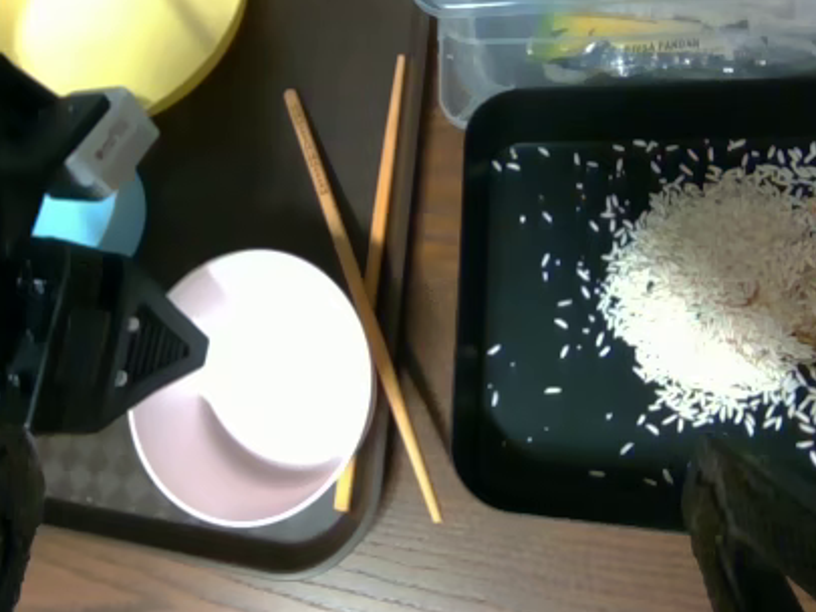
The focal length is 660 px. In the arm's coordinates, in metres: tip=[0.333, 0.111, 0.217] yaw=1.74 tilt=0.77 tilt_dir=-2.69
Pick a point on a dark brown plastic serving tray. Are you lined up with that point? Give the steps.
Dark brown plastic serving tray: pixel (542, 464)
Where the gripper would land if it went straight down: (482, 467)
Offset right in the picture ~ 0.027 m
Offset up in the picture ~ 0.002 m
Picture right, in the arm's axes = (cos(yaw), sin(yaw)) = (cos(1.74), sin(1.74)) = (-0.168, 0.986)
Picture up, in the arm's axes = (-sin(yaw), cos(yaw)) = (-0.986, -0.168)
Move = offset right * picture right + offset up * picture up = 0.027 * (-0.168, 0.986) + 0.002 * (-0.986, -0.168) = (-0.007, 0.026) m
Target = tip + move = (0.333, 0.111) + (-0.007, 0.026) = (0.326, 0.137) m
Length of the move = sqrt((-0.007)**2 + 0.026**2) = 0.027 m
Lined up (within 0.02 m)? 0.027 >= 0.02, so no
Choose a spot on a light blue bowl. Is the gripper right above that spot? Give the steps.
Light blue bowl: pixel (99, 224)
Where the gripper would land if it went straight down: (482, 467)
Offset right in the picture ~ -0.192 m
Offset up in the picture ~ 0.121 m
Picture right, in the arm's axes = (cos(yaw), sin(yaw)) = (cos(1.74), sin(1.74)) = (-0.168, 0.986)
Picture up, in the arm's axes = (-sin(yaw), cos(yaw)) = (-0.986, -0.168)
Move = offset right * picture right + offset up * picture up = -0.192 * (-0.168, 0.986) + 0.121 * (-0.986, -0.168) = (-0.087, -0.210) m
Target = tip + move = (0.333, 0.111) + (-0.087, -0.210) = (0.246, -0.099) m
Length of the move = sqrt((-0.087)**2 + (-0.210)**2) = 0.227 m
Lined up (within 0.02 m)? 0.227 >= 0.02, so no
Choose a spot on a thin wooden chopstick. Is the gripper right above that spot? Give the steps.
Thin wooden chopstick: pixel (416, 455)
Where the gripper would land if it went straight down: (482, 467)
Offset right in the picture ~ -0.031 m
Offset up in the picture ~ 0.005 m
Picture right, in the arm's axes = (cos(yaw), sin(yaw)) = (cos(1.74), sin(1.74)) = (-0.168, 0.986)
Picture up, in the arm's axes = (-sin(yaw), cos(yaw)) = (-0.986, -0.168)
Move = offset right * picture right + offset up * picture up = -0.031 * (-0.168, 0.986) + 0.005 * (-0.986, -0.168) = (0.000, -0.031) m
Target = tip + move = (0.333, 0.111) + (0.000, -0.031) = (0.333, 0.080) m
Length of the move = sqrt(0.000**2 + (-0.031)**2) = 0.031 m
Lined up (within 0.02 m)? 0.031 >= 0.02, so no
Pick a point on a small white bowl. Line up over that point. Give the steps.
Small white bowl: pixel (250, 431)
Where the gripper would land if it went straight down: (482, 467)
Offset right in the picture ~ -0.114 m
Offset up in the picture ~ 0.015 m
Picture right, in the arm's axes = (cos(yaw), sin(yaw)) = (cos(1.74), sin(1.74)) = (-0.168, 0.986)
Picture up, in the arm's axes = (-sin(yaw), cos(yaw)) = (-0.986, -0.168)
Move = offset right * picture right + offset up * picture up = -0.114 * (-0.168, 0.986) + 0.015 * (-0.986, -0.168) = (0.004, -0.115) m
Target = tip + move = (0.333, 0.111) + (0.004, -0.115) = (0.337, -0.004) m
Length of the move = sqrt(0.004**2 + (-0.115)**2) = 0.115 m
Lined up before moving (within 0.02 m)? 0.115 >= 0.02, so no
